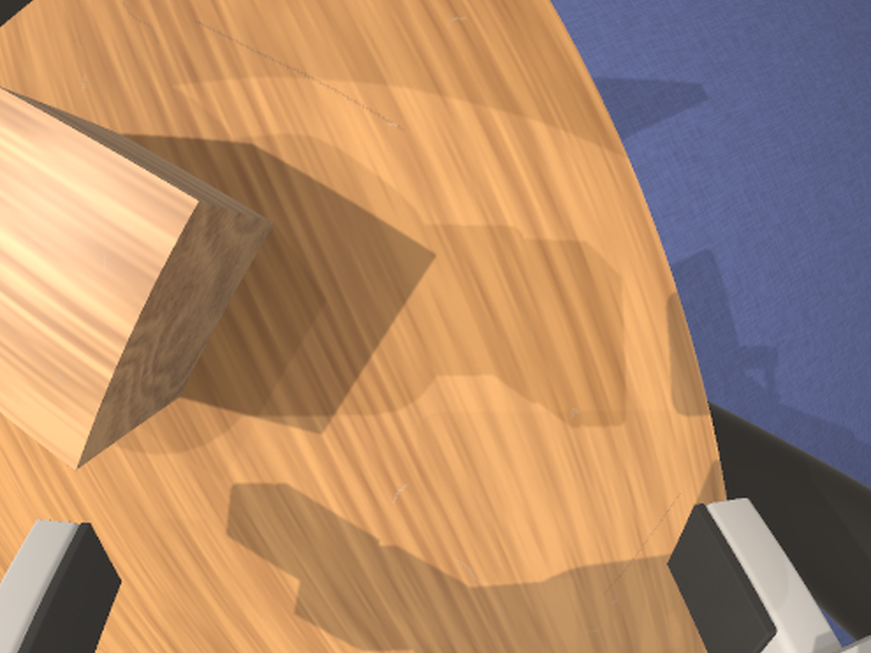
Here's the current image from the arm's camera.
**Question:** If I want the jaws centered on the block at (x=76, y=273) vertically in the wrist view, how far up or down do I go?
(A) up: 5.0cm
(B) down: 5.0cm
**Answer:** (A)

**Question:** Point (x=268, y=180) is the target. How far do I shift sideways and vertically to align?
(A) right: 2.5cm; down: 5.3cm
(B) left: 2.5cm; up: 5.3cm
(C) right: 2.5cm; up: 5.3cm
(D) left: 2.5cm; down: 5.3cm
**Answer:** (B)

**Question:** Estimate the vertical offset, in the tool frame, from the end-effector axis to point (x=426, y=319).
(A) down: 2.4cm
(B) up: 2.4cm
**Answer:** (B)

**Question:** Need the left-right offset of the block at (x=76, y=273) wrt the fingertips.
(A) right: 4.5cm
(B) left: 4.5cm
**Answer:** (B)

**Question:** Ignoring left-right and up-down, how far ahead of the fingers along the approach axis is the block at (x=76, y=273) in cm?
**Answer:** 0.6cm

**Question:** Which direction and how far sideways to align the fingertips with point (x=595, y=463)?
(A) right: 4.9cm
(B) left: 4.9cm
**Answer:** (A)

